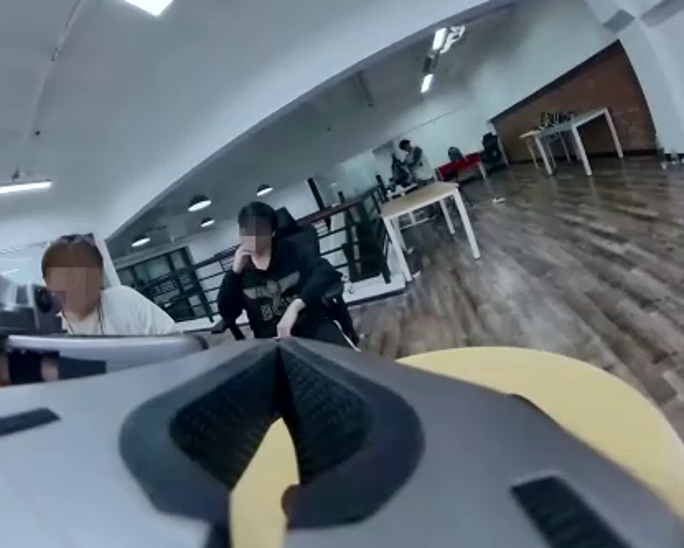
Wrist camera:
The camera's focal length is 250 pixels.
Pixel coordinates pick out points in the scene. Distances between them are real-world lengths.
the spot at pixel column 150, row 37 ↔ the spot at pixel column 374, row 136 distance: 15.2 feet
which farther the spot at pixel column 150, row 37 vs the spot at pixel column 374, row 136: the spot at pixel column 374, row 136
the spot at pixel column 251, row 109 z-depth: 6.8 feet
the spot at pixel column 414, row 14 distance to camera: 5.1 feet
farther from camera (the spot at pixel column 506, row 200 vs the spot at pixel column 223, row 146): the spot at pixel column 506, row 200
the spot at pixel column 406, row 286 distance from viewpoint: 8.6 feet
